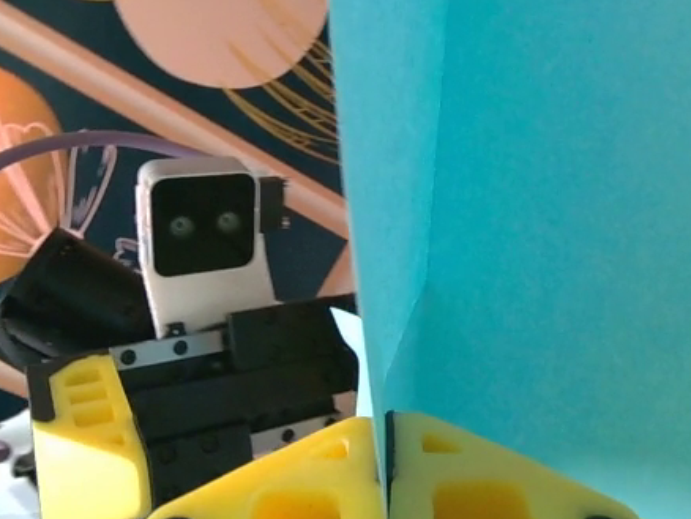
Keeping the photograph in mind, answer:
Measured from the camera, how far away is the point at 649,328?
0.14m

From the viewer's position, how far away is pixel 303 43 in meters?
0.72

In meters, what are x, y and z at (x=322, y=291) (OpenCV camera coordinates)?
(-0.028, 0.039, 0.791)

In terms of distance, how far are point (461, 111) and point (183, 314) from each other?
0.500 ft

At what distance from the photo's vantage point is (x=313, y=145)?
29.56 inches

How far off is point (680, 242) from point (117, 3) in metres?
0.68

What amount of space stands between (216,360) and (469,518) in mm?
201

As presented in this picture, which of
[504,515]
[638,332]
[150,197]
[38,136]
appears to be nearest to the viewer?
[504,515]

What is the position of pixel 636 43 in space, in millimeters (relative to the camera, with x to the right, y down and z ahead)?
(69, -51, 141)

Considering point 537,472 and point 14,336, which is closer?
point 537,472

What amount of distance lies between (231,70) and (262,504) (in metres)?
0.70

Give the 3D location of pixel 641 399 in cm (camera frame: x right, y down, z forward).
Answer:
(7.0, 3.3, 14.6)

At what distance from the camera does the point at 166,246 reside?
0.792ft

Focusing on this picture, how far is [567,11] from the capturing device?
14.5cm

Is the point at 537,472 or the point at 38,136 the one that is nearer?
the point at 537,472

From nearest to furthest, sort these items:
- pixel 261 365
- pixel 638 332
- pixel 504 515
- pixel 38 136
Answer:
1. pixel 504 515
2. pixel 638 332
3. pixel 261 365
4. pixel 38 136

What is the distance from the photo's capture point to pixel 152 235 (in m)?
0.24

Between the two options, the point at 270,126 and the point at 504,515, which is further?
the point at 270,126

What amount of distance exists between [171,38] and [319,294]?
34.8 cm

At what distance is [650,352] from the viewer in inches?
5.72

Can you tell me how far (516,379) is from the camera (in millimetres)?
153

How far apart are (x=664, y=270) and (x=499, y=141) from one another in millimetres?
50

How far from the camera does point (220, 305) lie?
0.863 feet
